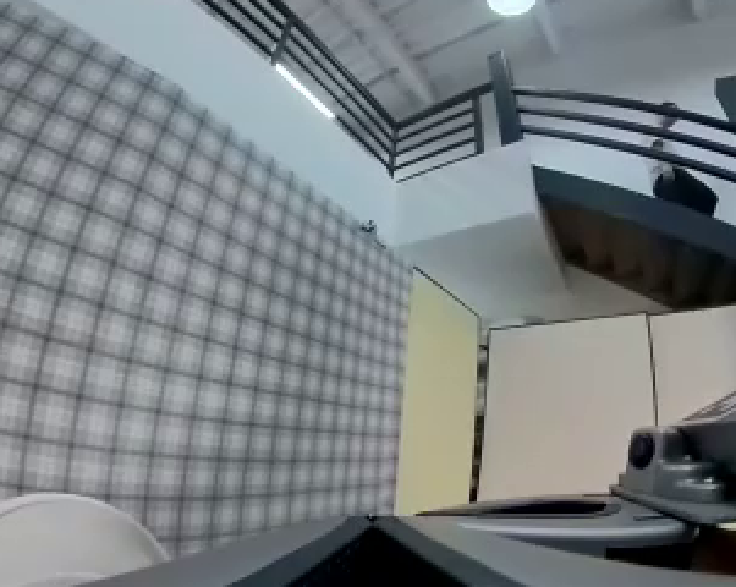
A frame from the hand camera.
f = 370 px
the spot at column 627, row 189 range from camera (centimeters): 201
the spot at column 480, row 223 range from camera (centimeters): 243
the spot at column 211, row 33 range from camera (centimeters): 166
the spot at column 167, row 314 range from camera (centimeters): 67
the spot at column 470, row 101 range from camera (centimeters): 314
